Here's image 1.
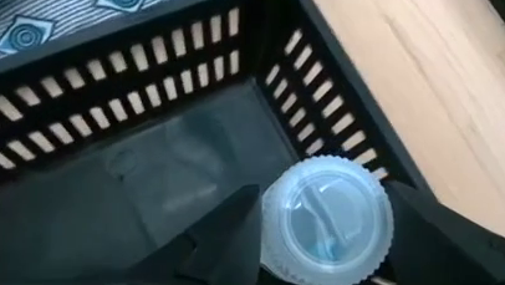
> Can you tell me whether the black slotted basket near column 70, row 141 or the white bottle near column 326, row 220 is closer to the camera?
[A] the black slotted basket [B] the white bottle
[B]
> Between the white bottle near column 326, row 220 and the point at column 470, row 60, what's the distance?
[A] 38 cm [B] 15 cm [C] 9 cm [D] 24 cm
[B]
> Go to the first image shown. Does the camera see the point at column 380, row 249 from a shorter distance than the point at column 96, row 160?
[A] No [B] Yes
[B]
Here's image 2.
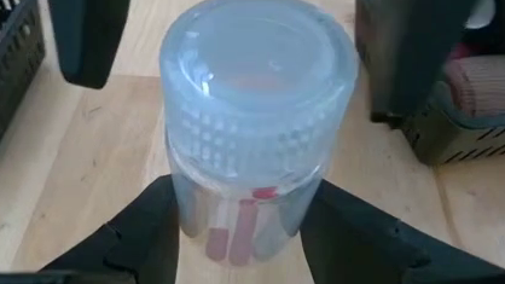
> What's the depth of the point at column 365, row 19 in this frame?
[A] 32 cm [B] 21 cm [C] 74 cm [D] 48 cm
[B]
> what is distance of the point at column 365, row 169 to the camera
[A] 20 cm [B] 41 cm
[A]
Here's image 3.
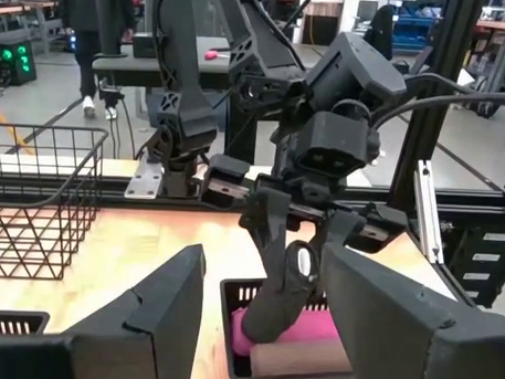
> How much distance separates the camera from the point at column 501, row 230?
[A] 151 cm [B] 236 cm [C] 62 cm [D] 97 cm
[C]
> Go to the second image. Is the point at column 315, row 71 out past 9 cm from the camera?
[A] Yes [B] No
[B]
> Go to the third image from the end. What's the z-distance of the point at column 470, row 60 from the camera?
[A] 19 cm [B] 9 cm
[A]
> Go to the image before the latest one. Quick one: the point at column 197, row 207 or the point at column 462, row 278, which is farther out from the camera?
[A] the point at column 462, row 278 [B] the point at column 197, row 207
[B]
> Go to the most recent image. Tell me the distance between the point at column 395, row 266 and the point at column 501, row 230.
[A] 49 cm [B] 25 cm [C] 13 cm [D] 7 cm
[B]
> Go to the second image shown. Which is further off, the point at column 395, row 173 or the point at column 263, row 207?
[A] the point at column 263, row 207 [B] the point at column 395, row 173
[B]
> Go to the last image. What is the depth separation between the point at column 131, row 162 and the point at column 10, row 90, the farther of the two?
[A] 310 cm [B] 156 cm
[A]
